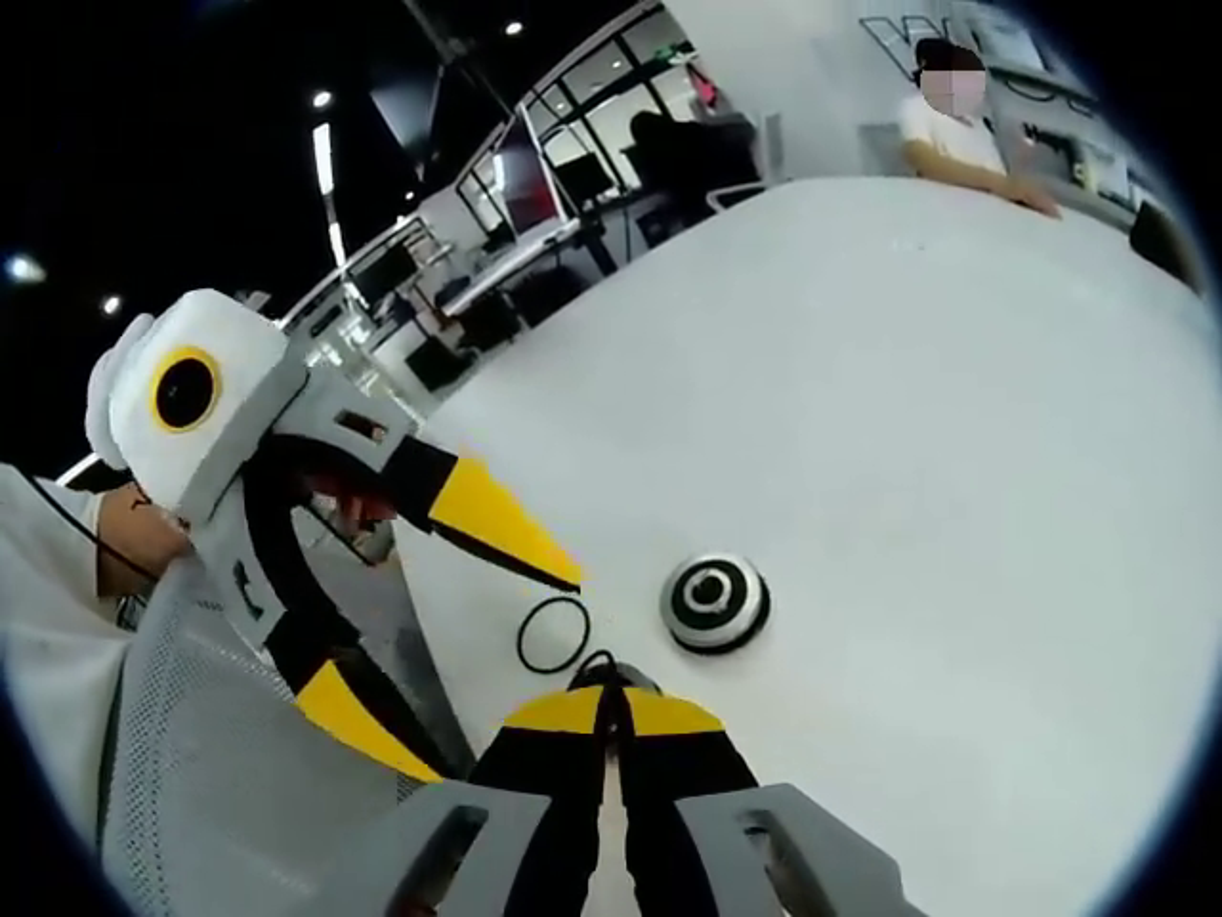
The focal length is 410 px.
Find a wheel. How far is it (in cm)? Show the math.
Pixel: (715, 600)
Endpoints: (676, 642), (752, 566)
Apparent size = sqrt((752 - 676)^2 + (642 - 566)^2) = 107 px
Real size: about 4.1 cm
Distance from the camera = focal length * real size / apparent size = 410 * 4.1 / 107 = 15.7 cm
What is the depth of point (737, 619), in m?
0.138
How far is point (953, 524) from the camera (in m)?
0.129
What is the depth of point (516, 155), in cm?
52.6
